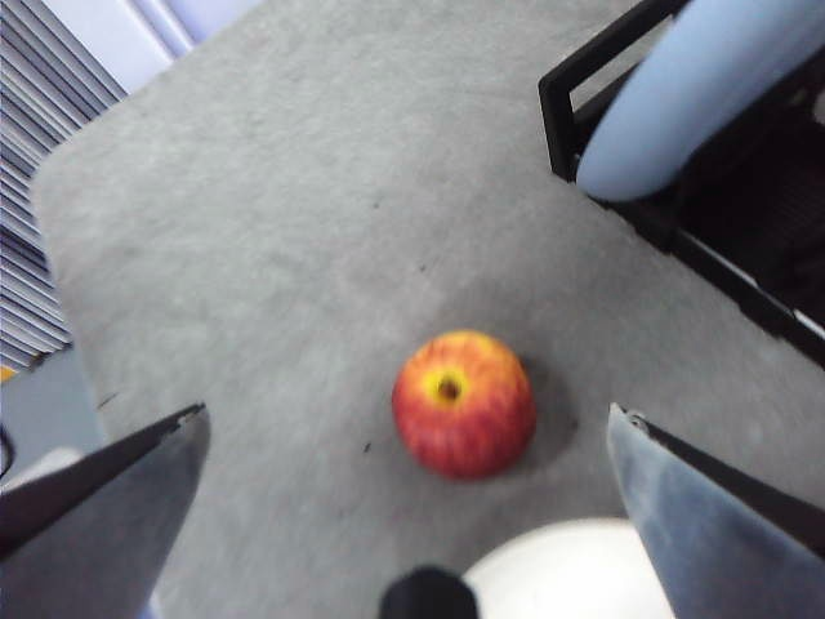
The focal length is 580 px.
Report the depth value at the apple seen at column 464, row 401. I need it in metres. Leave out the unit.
0.269

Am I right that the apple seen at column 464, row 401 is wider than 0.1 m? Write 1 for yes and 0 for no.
0

